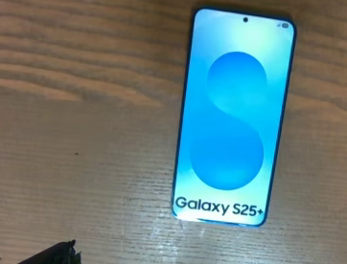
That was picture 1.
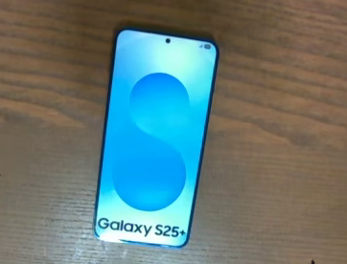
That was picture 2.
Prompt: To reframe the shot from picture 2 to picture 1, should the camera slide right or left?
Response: left

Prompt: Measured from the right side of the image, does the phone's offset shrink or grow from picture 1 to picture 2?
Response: grow

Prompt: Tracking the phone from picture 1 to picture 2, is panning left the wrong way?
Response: no

